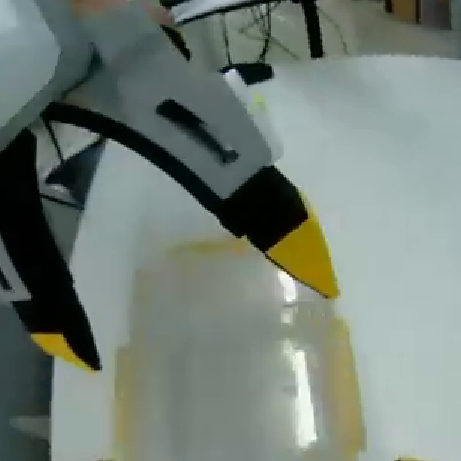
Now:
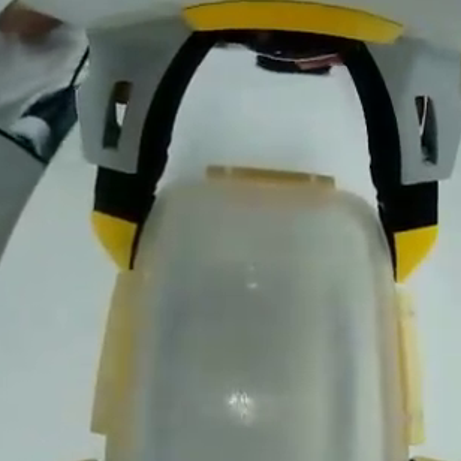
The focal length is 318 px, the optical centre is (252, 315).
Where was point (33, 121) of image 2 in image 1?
[55, 187]
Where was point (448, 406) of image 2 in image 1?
[429, 261]
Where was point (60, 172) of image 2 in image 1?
[98, 204]
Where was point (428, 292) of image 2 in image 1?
[386, 192]
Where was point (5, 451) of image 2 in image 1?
[94, 393]
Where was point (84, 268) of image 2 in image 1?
[136, 251]
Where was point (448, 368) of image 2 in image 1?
[419, 236]
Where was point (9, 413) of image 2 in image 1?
hidden
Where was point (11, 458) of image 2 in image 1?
[99, 396]
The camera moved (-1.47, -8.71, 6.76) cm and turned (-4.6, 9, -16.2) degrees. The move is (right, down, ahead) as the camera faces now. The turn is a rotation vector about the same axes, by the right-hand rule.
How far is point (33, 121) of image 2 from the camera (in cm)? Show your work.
Same point in image 1: (55, 187)
Lens distortion: too large to triangulate
Depth: about 39.6 cm
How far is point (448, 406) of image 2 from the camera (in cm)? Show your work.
Same point in image 1: (429, 261)
Lens distortion: too large to triangulate
Depth: about 17.8 cm
